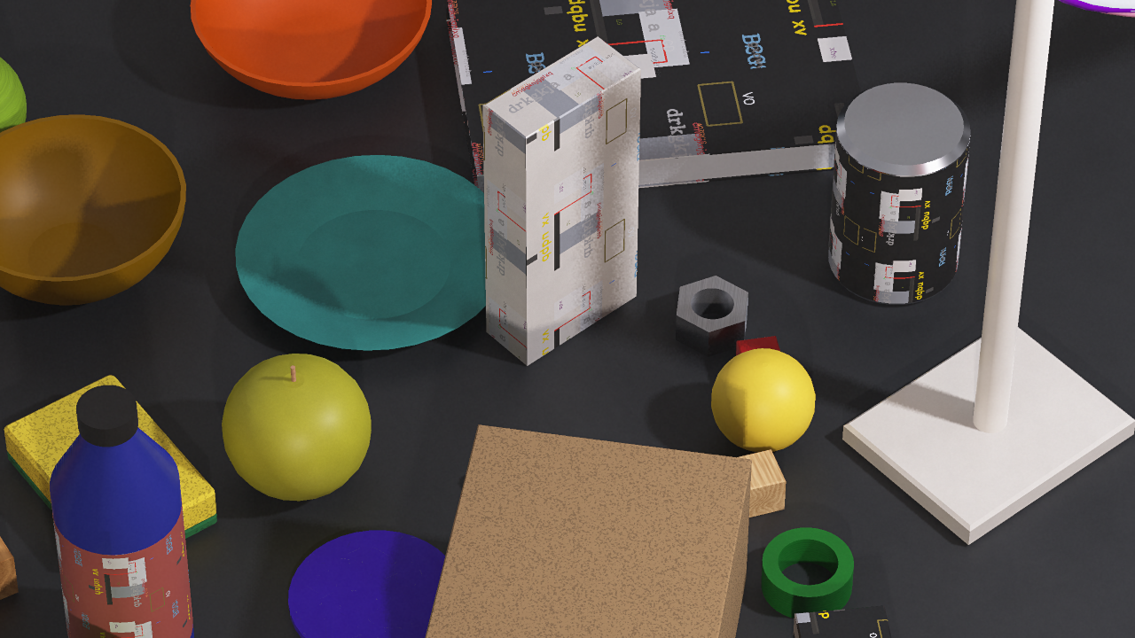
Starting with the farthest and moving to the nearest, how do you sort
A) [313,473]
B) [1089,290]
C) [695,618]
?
[1089,290], [313,473], [695,618]

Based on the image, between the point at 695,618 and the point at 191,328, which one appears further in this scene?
the point at 191,328

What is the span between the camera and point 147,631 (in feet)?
7.33

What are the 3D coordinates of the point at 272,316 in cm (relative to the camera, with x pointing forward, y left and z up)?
(243.4, 16.5, 0.1)

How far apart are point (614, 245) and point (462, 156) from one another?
162 mm

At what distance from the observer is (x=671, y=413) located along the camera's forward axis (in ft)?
7.89

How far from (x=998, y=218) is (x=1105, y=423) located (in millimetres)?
176

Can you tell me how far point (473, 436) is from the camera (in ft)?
7.85

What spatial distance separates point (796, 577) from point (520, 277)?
0.23m

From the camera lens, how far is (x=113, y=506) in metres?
2.17

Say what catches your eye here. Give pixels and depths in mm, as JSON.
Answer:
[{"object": "plate", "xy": [366, 252], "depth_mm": 2484}]

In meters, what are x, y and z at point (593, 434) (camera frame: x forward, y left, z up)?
(2.393, -0.014, -0.064)

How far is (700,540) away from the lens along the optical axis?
7.254 ft

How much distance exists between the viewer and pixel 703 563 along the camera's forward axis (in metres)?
2.20

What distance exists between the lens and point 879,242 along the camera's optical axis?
2423mm

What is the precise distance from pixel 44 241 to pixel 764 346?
0.42 meters

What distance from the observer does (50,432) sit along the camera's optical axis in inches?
92.84

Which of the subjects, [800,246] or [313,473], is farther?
[800,246]
